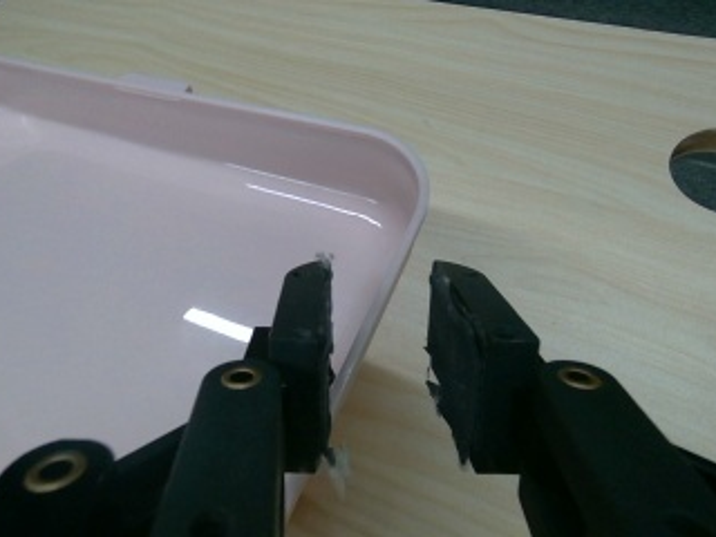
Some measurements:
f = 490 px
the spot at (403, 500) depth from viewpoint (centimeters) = 18.8
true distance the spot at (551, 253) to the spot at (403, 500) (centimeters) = 12.3
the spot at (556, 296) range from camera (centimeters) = 21.3
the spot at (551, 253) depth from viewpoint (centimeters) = 22.1
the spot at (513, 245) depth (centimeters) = 22.6
